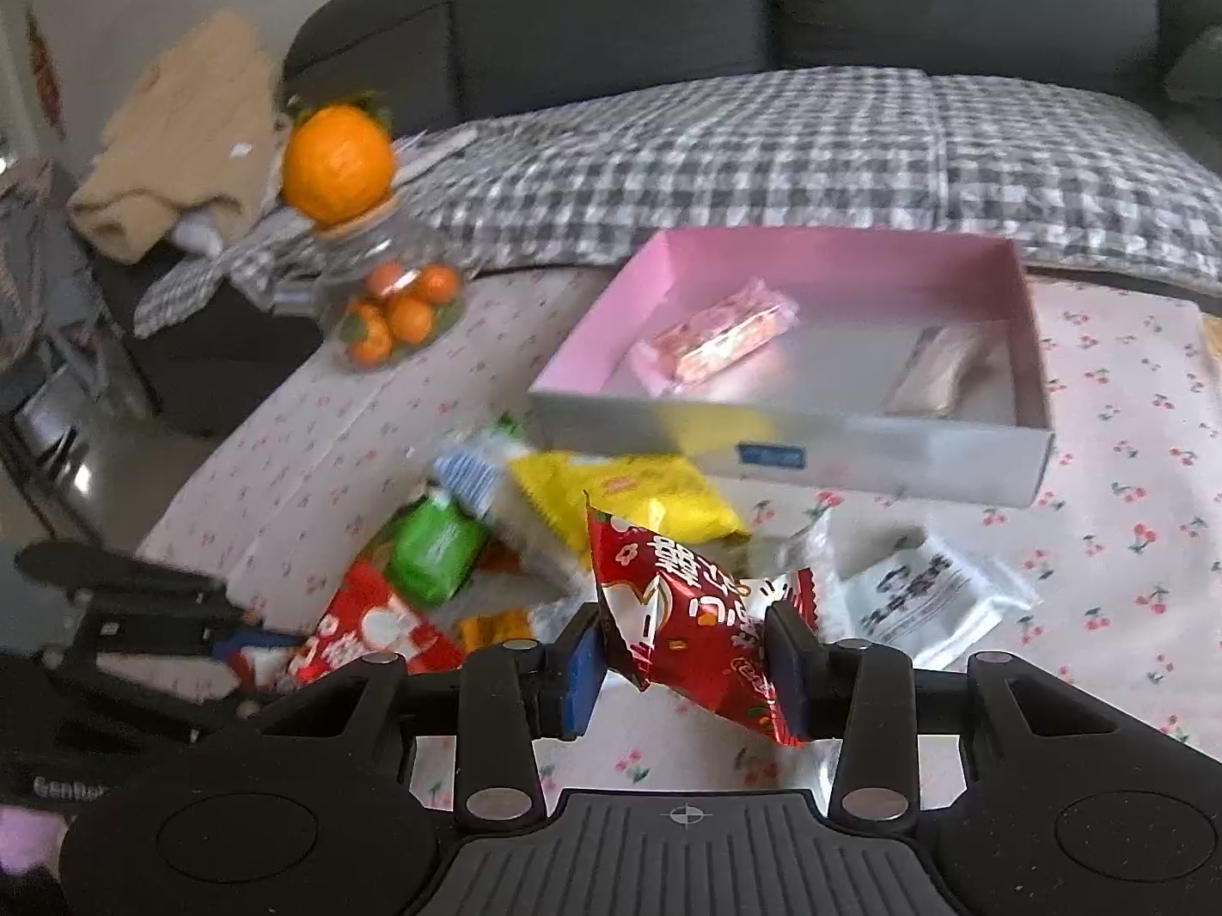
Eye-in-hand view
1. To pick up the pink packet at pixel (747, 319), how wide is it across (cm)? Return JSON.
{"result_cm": 3.6}
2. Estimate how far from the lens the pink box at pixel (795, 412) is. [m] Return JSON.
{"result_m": 0.272}
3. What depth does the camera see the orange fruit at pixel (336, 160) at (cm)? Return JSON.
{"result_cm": 38.8}
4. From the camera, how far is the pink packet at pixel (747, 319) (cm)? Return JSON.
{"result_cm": 36.6}
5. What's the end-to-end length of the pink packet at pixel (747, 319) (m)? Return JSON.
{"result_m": 0.103}
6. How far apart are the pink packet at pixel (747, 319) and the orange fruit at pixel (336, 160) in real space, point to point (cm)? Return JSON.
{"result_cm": 32.9}
